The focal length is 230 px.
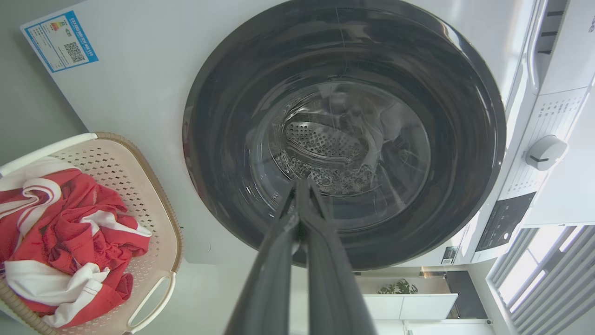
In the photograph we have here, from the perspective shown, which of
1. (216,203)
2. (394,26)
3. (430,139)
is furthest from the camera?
(216,203)

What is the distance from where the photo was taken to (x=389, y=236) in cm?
43.9

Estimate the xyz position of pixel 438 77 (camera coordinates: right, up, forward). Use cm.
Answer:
(16.6, 11.8, 26.2)

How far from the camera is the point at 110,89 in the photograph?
35.0 cm

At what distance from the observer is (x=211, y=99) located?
0.31m

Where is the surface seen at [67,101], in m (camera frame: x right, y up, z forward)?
(-0.432, 0.143, 0.404)

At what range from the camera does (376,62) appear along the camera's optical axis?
0.27 metres

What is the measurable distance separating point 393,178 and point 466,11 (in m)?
0.25

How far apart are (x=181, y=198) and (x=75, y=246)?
186 millimetres

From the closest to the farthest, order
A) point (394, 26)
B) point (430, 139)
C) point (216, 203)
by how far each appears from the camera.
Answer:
point (394, 26) < point (430, 139) < point (216, 203)

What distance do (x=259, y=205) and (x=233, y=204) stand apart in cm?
5.0

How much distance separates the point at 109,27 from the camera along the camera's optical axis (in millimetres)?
297

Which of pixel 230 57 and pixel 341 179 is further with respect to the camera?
pixel 341 179

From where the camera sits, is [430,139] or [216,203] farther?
[216,203]

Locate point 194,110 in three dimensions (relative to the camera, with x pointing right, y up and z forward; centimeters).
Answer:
(-14.7, 9.6, 32.0)

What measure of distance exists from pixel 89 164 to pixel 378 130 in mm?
488

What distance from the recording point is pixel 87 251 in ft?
1.12

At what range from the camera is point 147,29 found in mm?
293

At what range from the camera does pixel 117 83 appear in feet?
1.12

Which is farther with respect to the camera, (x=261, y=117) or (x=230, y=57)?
(x=261, y=117)

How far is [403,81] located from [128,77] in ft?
1.29

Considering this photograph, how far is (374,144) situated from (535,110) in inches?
8.65

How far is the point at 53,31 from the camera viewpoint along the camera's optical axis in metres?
0.31
